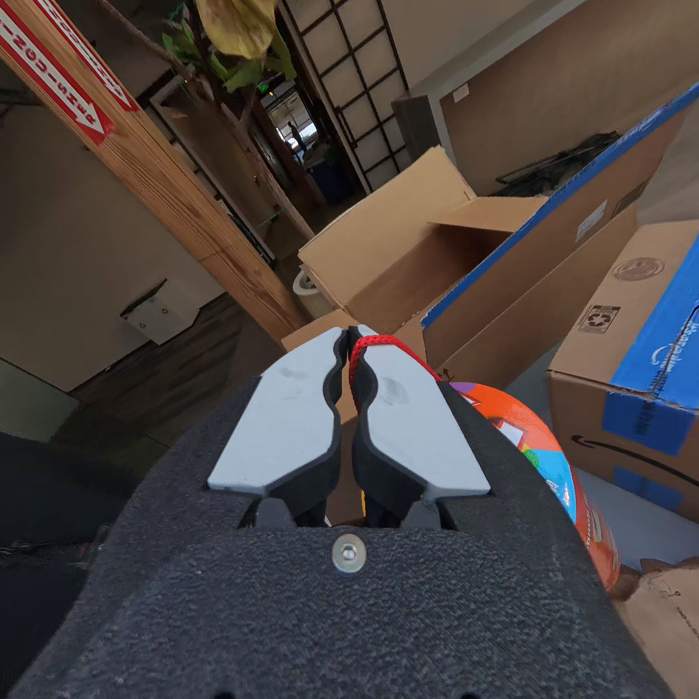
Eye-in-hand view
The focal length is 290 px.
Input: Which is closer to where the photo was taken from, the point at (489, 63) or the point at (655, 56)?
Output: the point at (489, 63)
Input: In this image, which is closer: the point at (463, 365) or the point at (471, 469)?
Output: the point at (471, 469)
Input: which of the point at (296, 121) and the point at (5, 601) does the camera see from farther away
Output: the point at (296, 121)
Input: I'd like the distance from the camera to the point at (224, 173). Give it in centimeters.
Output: about 446 cm
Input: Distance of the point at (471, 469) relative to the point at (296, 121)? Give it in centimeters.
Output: about 548 cm
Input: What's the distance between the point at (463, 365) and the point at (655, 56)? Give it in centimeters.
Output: about 343 cm
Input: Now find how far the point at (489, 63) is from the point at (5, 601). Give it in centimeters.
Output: about 283 cm
